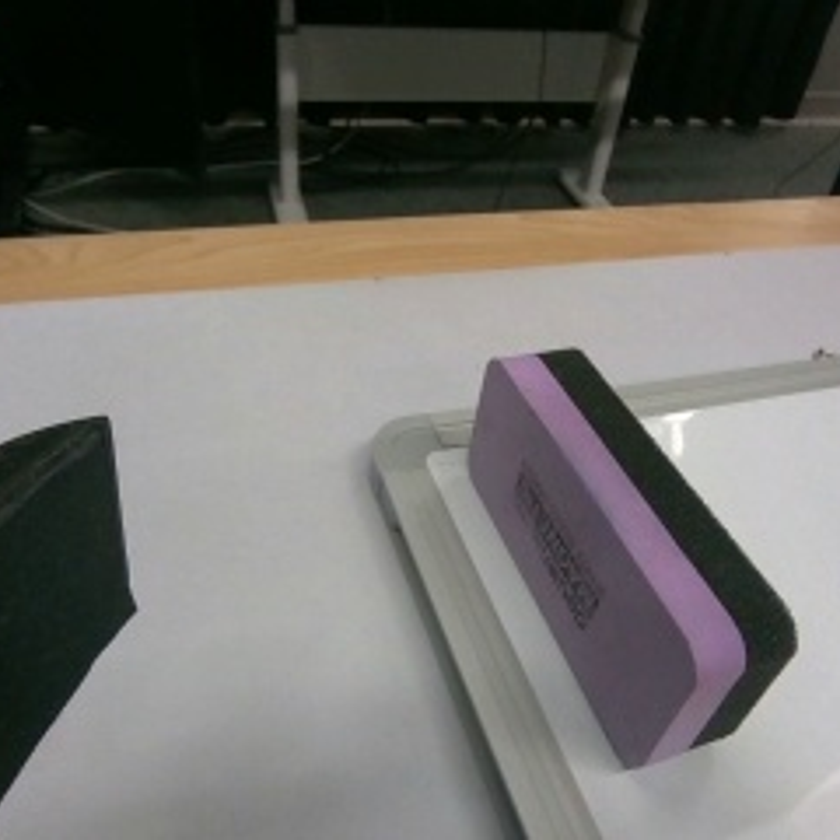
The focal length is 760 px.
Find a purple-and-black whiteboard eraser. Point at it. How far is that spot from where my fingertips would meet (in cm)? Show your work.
Where the fingertips would meet: pixel (481, 471), depth ≈ 11.4 cm
Purple-and-black whiteboard eraser: pixel (659, 607), depth ≈ 16.2 cm
Ahead = object depth - fingertip depth = 16.2 - 11.4 = 4.8 cm
Right of the fingertips ≈ 4.2 cm
Down from the fingertips ≈ 3.2 cm
Straight-line distance = sqrt(ahead^2 + right^2 + down^2) = sqrt(4.8^2 + 4.2^2 + 3.2^2) = 7.1 cm
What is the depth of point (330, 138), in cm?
204.3
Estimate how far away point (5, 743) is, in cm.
6.8
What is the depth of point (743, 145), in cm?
236.0
